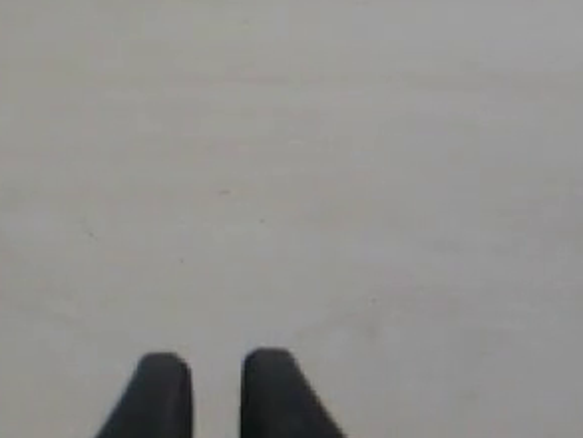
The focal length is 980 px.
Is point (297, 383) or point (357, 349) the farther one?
point (357, 349)

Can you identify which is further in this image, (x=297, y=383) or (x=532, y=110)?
(x=532, y=110)

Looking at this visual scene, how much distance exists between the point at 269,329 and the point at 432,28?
0.214m

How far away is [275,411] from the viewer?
0.101 metres

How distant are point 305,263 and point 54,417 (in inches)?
4.27

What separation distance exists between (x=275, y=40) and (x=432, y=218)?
14.8cm

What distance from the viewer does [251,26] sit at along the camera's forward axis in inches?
19.72

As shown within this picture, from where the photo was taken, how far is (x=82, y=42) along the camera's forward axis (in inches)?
19.39

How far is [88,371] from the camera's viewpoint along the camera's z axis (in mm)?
336

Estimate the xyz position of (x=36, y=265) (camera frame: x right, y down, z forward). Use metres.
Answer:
(-0.098, 0.018, 0.373)

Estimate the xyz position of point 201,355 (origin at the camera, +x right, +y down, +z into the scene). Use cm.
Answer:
(-3.1, 4.7, 34.1)

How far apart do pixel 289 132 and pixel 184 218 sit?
70 millimetres

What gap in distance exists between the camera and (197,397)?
0.328 meters

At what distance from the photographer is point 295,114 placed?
44.3 centimetres

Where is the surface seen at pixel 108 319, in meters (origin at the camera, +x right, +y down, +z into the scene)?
(-0.066, 0.036, 0.353)

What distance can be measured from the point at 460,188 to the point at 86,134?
0.165 m

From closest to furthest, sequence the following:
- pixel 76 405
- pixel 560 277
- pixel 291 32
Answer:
pixel 76 405 → pixel 560 277 → pixel 291 32

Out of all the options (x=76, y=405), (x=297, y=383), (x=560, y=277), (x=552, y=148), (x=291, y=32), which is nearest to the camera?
(x=297, y=383)

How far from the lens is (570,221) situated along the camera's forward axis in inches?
15.29

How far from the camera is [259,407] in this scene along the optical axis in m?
0.102

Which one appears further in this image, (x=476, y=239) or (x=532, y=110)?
(x=532, y=110)

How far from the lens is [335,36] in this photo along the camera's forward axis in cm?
49.1

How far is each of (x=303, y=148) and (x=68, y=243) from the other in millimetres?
110
